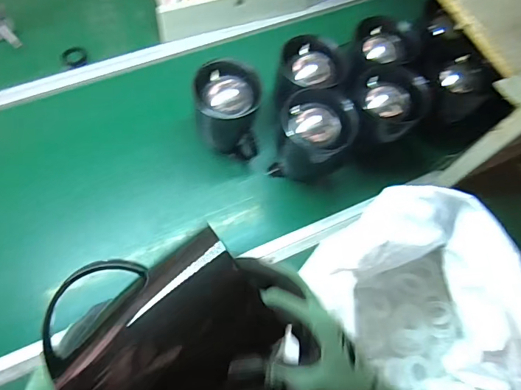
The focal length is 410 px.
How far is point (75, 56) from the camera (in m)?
0.97
